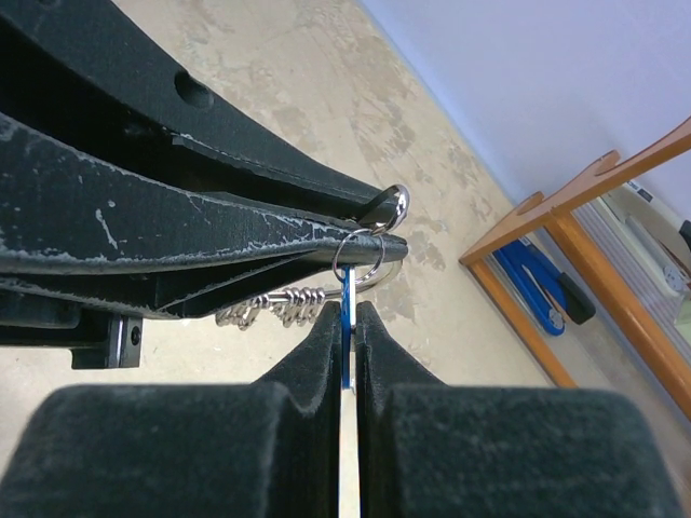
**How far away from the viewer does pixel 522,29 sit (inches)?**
21.3 inches, roughly.

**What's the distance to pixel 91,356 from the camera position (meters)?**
0.120 meters or so.

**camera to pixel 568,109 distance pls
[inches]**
I'd estimate 21.7 inches.

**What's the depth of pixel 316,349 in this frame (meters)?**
0.098 meters.

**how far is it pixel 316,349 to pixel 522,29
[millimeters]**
Somewhere around 593 millimeters.

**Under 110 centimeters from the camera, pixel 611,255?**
Yes

